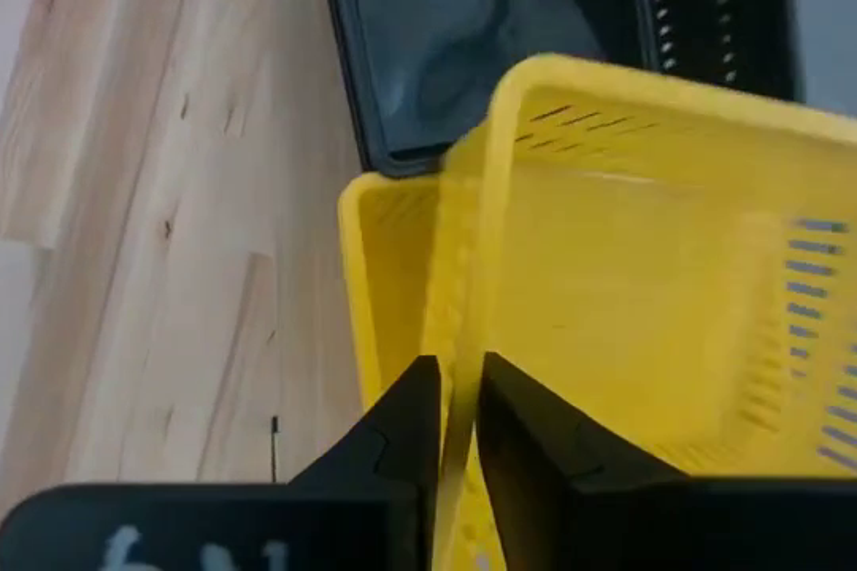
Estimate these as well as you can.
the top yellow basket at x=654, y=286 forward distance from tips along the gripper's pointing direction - 7.1 cm.
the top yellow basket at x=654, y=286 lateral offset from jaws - Right 7.5 cm.
